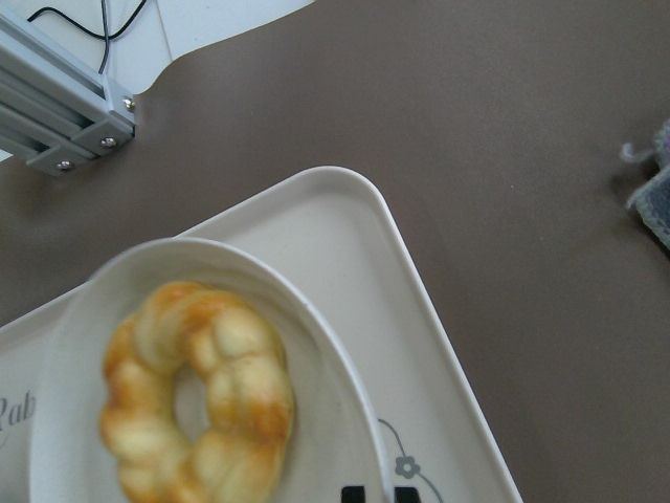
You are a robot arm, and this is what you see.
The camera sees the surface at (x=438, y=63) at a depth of 24.9 cm.
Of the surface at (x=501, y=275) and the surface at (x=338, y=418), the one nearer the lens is the surface at (x=338, y=418).
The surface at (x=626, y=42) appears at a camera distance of 22.3 cm.
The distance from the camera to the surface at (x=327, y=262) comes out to 24.3 cm.
